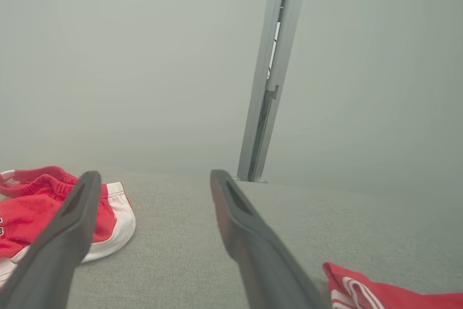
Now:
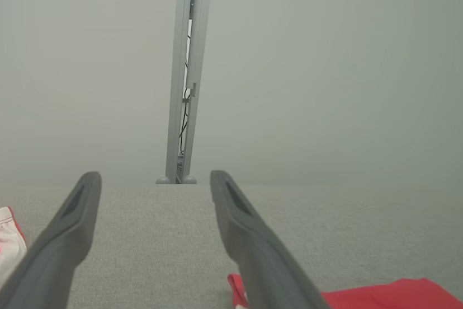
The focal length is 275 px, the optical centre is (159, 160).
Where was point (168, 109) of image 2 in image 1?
[246, 110]
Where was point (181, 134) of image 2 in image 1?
[256, 135]
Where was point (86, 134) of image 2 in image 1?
[166, 129]
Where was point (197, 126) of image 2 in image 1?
[274, 127]
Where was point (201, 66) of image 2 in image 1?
[284, 69]
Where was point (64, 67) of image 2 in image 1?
[152, 66]
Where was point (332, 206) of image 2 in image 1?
[426, 219]
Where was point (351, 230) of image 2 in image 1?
[447, 244]
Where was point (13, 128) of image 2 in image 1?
[102, 119]
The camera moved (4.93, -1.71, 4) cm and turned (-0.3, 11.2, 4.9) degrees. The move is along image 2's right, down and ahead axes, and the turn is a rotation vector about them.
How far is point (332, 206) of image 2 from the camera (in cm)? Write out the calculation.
Same point in image 1: (426, 219)
Lens distortion: too large to triangulate
Depth ≈ 41.6 cm
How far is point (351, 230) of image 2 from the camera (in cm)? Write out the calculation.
Same point in image 1: (447, 244)
Lens distortion: too large to triangulate
Depth ≈ 35.2 cm
